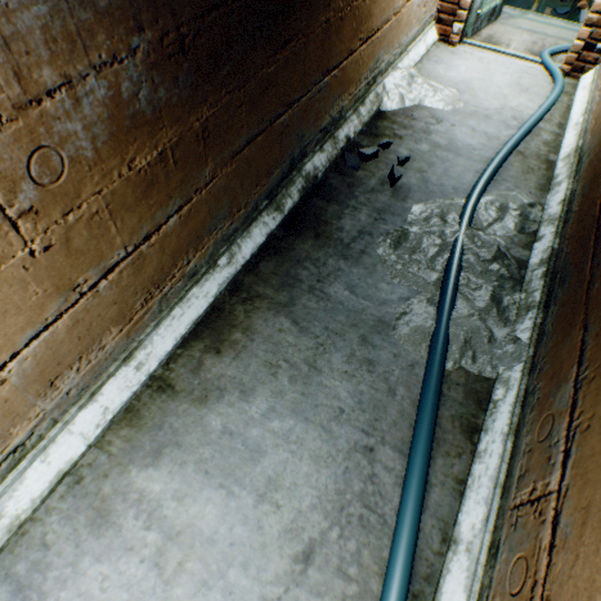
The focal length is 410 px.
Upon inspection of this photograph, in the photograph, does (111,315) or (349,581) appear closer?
(349,581)

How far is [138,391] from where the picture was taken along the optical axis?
1986mm

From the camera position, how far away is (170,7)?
1385 mm

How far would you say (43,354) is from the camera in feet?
4.94

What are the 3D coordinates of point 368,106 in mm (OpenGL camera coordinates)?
(578, 1623, -3449)

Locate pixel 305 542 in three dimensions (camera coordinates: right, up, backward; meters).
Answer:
(0.02, -0.97, -1.63)

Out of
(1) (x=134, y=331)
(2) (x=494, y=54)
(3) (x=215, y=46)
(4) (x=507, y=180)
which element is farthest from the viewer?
(2) (x=494, y=54)

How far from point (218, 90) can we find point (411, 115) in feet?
7.71

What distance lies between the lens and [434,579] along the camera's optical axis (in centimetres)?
155

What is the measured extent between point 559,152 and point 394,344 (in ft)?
7.93

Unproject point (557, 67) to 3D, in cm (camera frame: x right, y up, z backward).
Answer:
(259, 233, -405)

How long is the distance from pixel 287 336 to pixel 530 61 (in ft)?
13.9

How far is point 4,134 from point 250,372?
1344 mm

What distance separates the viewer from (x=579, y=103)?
3.64m

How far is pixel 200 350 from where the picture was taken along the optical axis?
2.13m

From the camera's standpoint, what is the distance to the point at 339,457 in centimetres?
182

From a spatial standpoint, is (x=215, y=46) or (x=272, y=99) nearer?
(x=215, y=46)

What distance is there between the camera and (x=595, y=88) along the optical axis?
11.7 ft

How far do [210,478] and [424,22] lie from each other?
4513 mm

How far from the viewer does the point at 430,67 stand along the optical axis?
4121 mm

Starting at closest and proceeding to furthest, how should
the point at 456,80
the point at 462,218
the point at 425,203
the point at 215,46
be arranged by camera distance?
the point at 215,46 → the point at 462,218 → the point at 425,203 → the point at 456,80

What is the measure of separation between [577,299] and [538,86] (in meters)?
3.29

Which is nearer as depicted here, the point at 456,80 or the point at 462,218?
the point at 462,218
